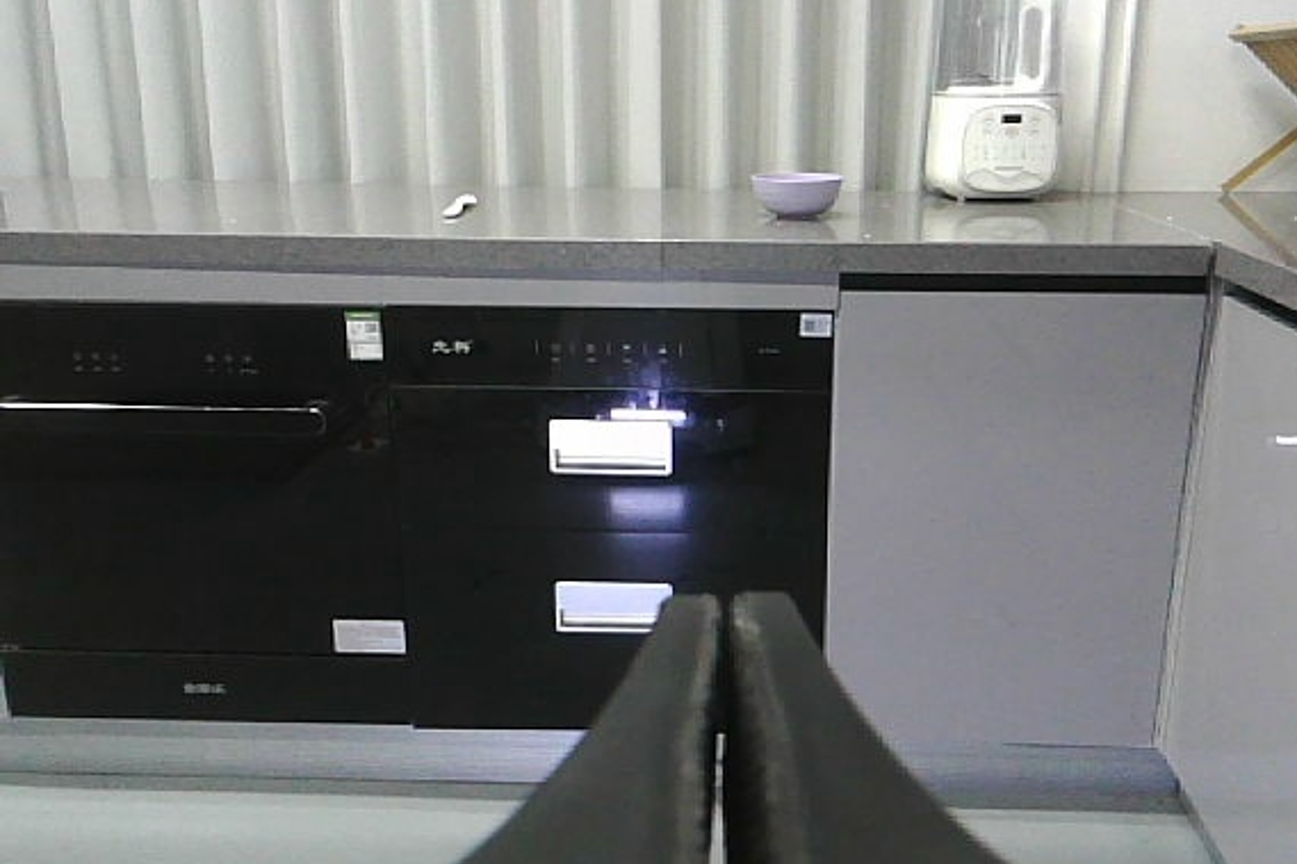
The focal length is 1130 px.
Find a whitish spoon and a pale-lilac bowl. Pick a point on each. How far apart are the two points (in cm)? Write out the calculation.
Whitish spoon: at (461, 206), depth ≈ 168.4 cm
Pale-lilac bowl: at (796, 190), depth ≈ 157.8 cm
Gap in the image plane ≈ 49.0 cm
Depth gap = 168.4 − 157.8 = 10.6 cm
Distance = √(gap in the image plane² + depth gap²) = √(49.0² + 10.6²) = 50.1 cm
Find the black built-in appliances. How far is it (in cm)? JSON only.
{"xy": [411, 500], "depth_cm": 155.6}
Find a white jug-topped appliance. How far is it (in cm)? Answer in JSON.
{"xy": [999, 85], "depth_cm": 182.7}
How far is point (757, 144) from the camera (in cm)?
204.5
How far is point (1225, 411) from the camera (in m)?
1.39
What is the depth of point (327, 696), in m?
1.65
